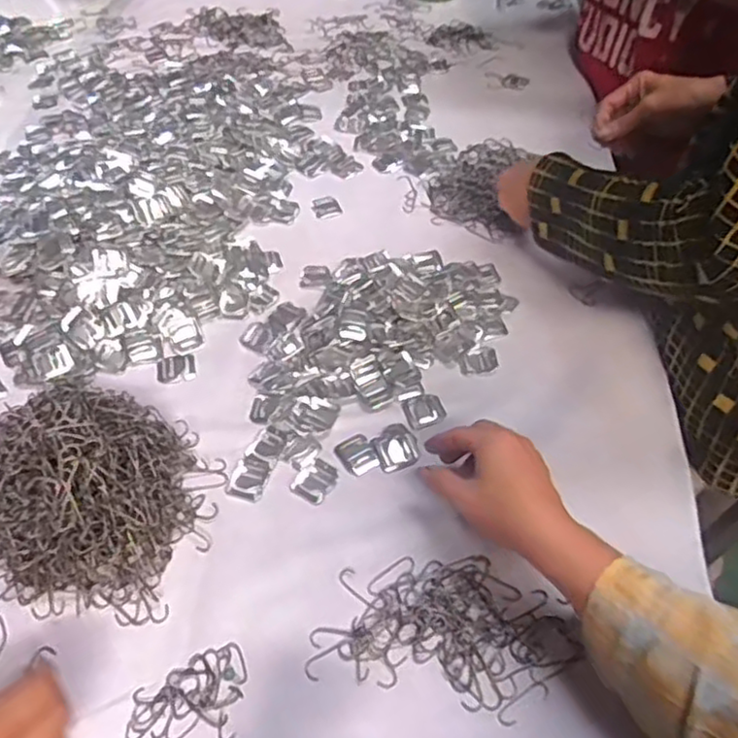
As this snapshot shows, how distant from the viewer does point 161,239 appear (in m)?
0.709

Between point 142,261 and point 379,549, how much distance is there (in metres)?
0.379

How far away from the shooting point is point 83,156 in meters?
0.787

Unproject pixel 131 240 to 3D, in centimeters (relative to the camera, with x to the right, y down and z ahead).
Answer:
(-24.4, -13.2, 70.4)

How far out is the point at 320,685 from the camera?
47.0cm

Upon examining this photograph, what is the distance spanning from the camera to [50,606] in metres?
0.499

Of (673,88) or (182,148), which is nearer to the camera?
(673,88)

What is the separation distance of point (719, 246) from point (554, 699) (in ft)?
1.045

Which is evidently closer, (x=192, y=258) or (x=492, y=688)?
(x=492, y=688)

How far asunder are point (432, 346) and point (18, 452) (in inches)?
14.27

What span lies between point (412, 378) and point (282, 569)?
0.207 meters

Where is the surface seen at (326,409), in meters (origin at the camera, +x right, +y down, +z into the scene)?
(-0.038, 0.036, 0.611)

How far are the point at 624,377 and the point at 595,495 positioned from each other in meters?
0.130

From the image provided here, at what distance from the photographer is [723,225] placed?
0.426 metres

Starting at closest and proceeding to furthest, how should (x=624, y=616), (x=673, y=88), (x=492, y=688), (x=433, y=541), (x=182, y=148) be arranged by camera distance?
(x=624, y=616) < (x=492, y=688) < (x=433, y=541) < (x=673, y=88) < (x=182, y=148)

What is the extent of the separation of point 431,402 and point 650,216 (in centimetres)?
23.8

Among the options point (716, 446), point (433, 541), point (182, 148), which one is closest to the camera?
point (433, 541)

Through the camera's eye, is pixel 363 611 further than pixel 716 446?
No

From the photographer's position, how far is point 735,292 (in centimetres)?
45.8

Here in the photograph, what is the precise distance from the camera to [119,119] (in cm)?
89.9

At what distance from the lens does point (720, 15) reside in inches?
30.84

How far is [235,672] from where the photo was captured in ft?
1.559

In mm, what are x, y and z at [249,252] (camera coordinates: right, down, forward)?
(-129, -125, 738)
